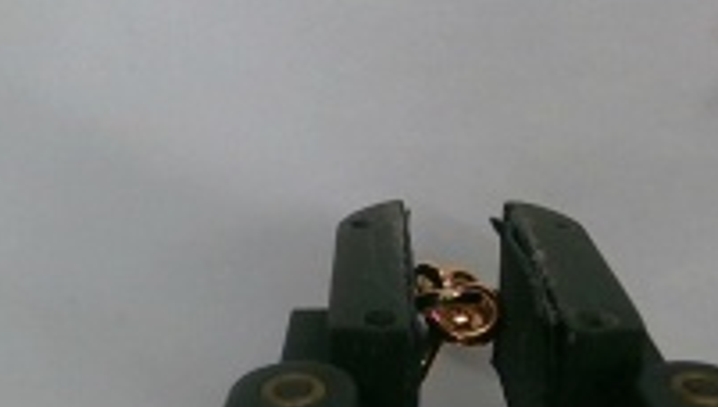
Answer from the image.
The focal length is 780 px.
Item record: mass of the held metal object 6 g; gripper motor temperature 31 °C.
what depth is point x=709, y=355 at
Answer in centimeters. 11.8
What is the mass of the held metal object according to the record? The record gives its mass as 6 g.
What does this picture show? A black two-fingered gripper holds a small, shiny copper-coloured metal object in front of a plain grey background.
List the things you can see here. A black gripper with two fingers, a small shiny copper-coloured metal object, and a plain grey background.
From the camera's point of view, is the point at x=459, y=305 or point x=41, y=326 farther away? point x=41, y=326
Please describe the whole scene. Two dark gripper fingers reach up from the bottom of the view, with a small, shiny copper-coloured object of curved metal between them. Ring-shaped brass-coloured fittings can be seen on the gripper near the bottom edge. The rest of the view is a plain, slightly blurry grey surface.
Point x=312, y=390 from the point at x=459, y=305, distance in centimeters? 3.0
